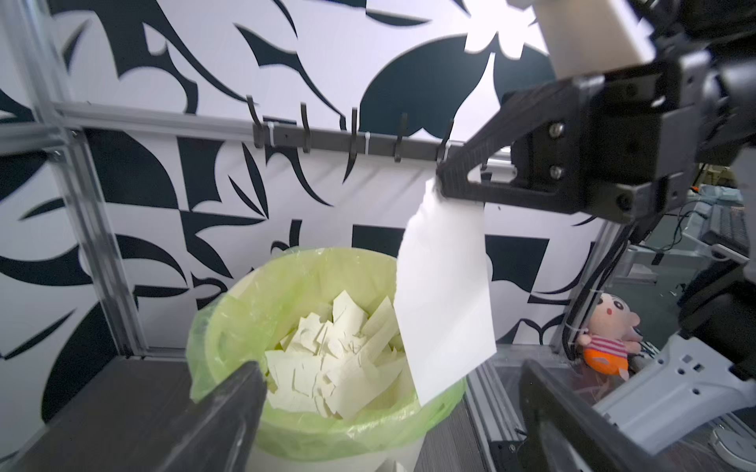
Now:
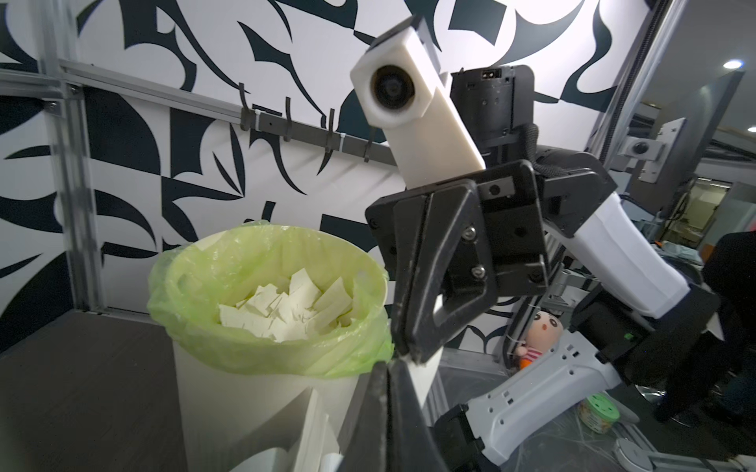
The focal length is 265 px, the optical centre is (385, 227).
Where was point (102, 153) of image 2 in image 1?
[116, 195]
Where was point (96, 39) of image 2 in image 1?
[87, 73]
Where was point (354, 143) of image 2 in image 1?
[380, 142]
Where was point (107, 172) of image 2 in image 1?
[124, 215]
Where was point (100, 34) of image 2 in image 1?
[90, 67]
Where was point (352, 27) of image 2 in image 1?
[364, 6]
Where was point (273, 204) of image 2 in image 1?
[299, 222]
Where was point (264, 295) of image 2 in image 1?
[309, 331]
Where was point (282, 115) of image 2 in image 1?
[298, 123]
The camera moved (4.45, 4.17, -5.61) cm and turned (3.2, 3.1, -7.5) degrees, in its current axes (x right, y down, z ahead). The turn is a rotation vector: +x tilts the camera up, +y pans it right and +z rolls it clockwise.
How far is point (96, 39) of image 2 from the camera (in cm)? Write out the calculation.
In image 1: (87, 73)
Lens distortion: small, but non-square pixels can throw off triangulation
Depth ≈ 45.6 cm
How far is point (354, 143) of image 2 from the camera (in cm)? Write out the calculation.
In image 1: (380, 142)
Lens distortion: small
With the camera's turn undone = (380, 142) rotated by (-3.2, -3.1, 7.5) degrees = (376, 157)
Parallax in x = 376 - 354 = 22 px
Pixels from centre = 376 - 385 = -9 px
Depth = (focal length × move right - pixels from centre × move ahead) / parallax = (265 × 4.45 - (-9) × (-5.61)) / 22 = (1179.25 - 50.49) / 22 = 1128.76 / 22 = 51.3 cm
